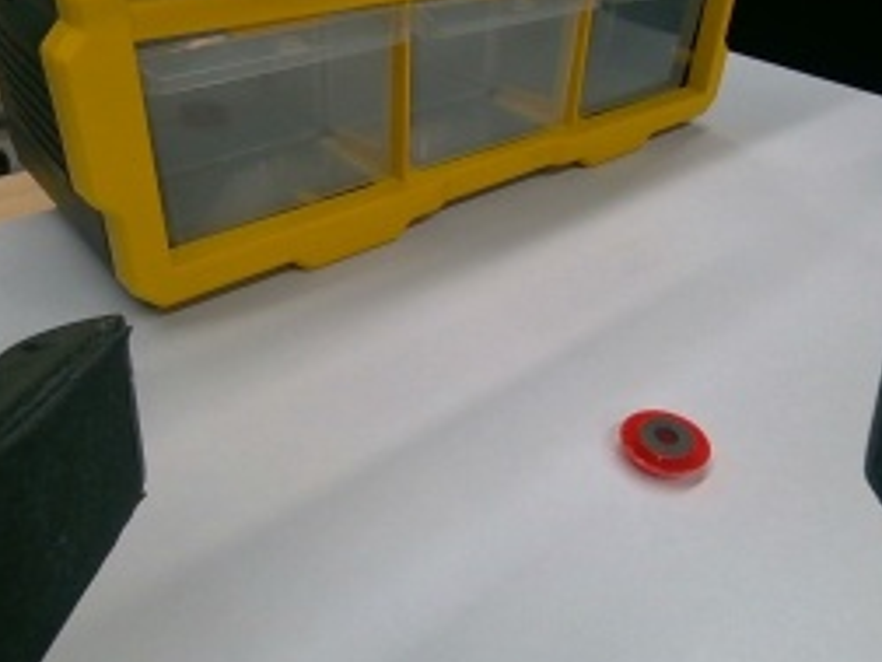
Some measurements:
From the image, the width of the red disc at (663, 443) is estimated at 0.029 meters.
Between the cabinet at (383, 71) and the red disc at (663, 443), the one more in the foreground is the red disc.
